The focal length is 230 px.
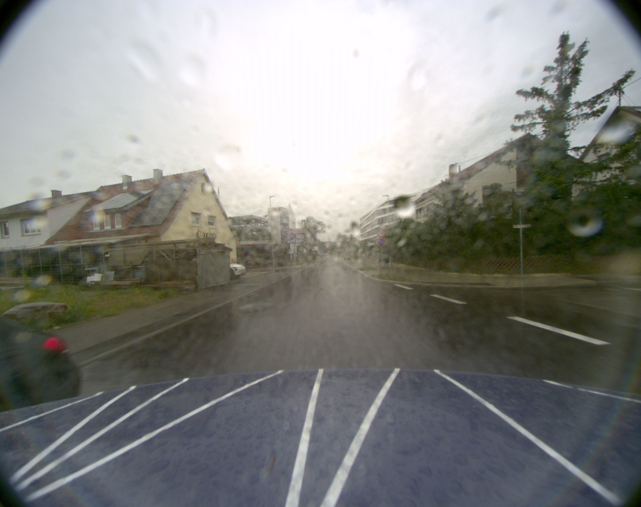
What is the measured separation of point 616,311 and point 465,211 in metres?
6.77

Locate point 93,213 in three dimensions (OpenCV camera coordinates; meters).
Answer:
(-18.26, -3.43, 17.98)

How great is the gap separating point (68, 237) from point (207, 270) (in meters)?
16.7

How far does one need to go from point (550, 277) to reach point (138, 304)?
1668cm

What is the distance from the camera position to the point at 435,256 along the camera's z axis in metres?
14.5

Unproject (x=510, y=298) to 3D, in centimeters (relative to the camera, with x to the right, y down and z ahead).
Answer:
(875, 199, 1046)

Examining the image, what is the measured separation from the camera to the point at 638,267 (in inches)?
390

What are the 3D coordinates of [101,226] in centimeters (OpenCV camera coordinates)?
(-1747, -236, 1782)

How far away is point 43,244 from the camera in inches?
744

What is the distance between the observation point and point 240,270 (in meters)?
15.9

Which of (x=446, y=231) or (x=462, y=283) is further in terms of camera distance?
(x=446, y=231)

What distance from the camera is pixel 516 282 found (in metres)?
10.4

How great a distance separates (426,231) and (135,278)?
56.6ft

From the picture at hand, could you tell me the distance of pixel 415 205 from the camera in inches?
1017

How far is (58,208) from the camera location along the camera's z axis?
19147 mm

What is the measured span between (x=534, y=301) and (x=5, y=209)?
45.3 m

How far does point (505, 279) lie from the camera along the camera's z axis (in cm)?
1062

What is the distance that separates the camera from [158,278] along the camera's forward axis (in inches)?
406

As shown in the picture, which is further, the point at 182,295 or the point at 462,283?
the point at 462,283

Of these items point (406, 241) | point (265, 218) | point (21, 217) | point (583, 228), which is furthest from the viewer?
point (265, 218)

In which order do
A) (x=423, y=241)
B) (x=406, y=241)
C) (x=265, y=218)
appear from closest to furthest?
(x=423, y=241) → (x=406, y=241) → (x=265, y=218)

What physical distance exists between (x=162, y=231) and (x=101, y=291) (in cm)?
597

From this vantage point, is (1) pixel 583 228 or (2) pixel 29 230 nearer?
(1) pixel 583 228
